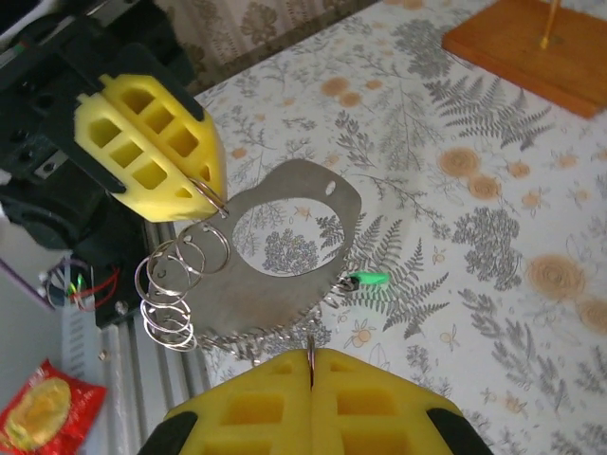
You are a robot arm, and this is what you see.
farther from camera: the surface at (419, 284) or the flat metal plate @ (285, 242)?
the flat metal plate @ (285, 242)
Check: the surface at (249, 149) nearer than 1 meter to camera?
yes
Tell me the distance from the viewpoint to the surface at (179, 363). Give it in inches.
14.2 inches
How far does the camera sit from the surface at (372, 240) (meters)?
0.371 meters
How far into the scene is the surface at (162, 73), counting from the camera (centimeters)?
14.7 centimeters
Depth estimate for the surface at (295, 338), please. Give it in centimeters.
33.9 centimeters
